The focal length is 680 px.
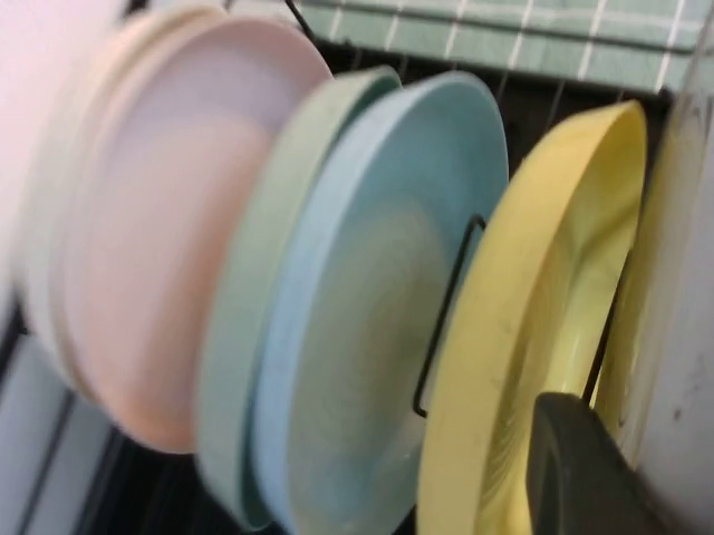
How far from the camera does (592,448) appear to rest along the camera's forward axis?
0.304 ft

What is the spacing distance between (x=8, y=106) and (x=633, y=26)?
0.319 metres

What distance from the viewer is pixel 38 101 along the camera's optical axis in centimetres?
28.5

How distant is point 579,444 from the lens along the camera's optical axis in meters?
0.094

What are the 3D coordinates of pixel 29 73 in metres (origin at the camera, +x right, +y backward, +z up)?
(-0.135, -0.280, 0.082)

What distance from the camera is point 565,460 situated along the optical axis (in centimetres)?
9.0

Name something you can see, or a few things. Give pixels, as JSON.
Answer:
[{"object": "held plate", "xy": [491, 323]}]

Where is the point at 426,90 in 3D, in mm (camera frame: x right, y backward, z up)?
(22, -223, 60)

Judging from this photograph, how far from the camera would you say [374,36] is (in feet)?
1.404

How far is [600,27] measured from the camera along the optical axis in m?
0.388

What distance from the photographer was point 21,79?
0.277 metres

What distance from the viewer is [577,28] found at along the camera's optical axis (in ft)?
1.279
